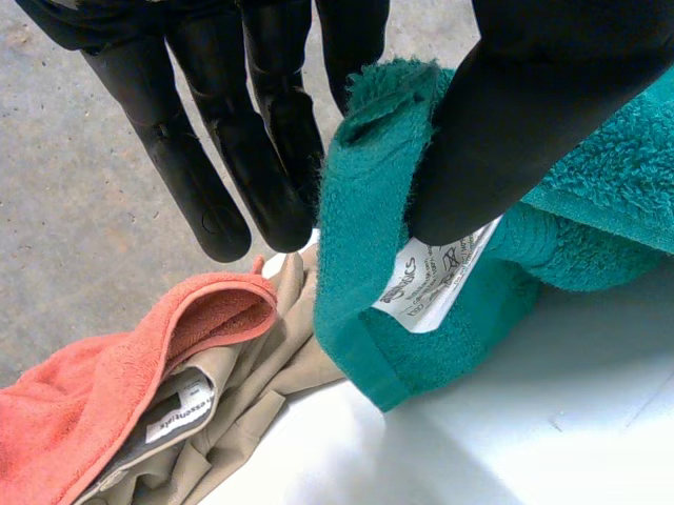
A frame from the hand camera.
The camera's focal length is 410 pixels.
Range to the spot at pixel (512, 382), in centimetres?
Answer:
Approx. 22.5 cm
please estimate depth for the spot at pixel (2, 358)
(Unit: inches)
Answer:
Approx. 21.2 in
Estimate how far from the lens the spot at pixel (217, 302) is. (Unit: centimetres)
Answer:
Approx. 26.7 cm
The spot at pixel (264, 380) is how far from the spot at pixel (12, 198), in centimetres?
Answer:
Approx. 45.2 cm
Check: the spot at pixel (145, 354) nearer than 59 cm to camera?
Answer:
Yep
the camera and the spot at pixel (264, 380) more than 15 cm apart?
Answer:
Yep
